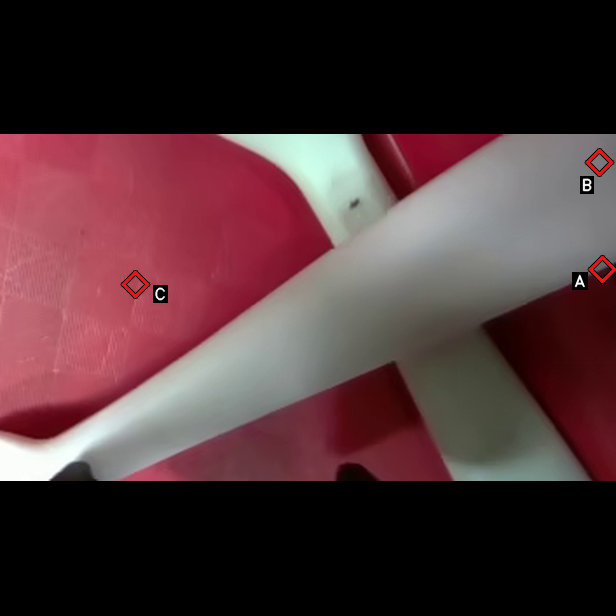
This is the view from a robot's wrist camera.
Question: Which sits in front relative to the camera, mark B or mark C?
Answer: mark B

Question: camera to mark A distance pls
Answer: 0.089 meters

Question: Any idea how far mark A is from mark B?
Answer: 0.017 meters

